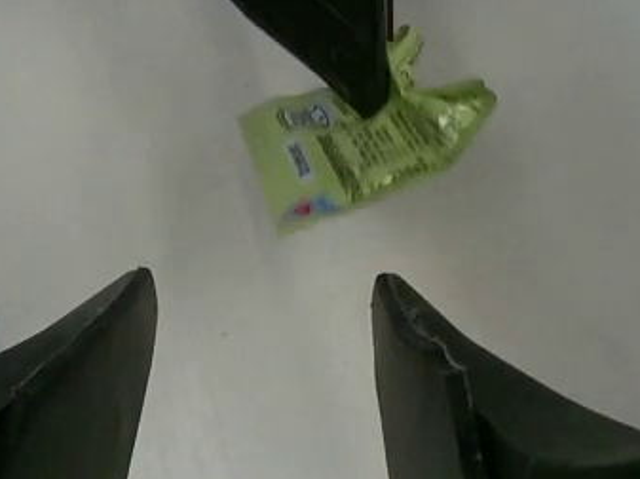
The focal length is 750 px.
tcp to the green packet along the approach axis, how far
=> 13.2 centimeters
You're trying to reach the green packet. Move left or right?
=> right
